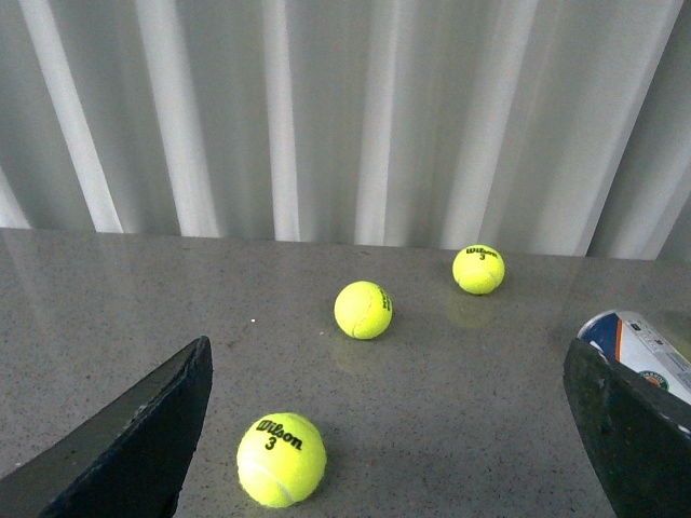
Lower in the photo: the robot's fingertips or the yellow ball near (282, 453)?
the yellow ball near (282, 453)
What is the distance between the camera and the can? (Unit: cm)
40 centimetres
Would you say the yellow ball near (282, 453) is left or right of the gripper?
left
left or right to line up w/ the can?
right
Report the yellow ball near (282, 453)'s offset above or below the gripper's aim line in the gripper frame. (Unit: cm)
21 centimetres down
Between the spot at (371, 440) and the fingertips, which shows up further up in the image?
the fingertips
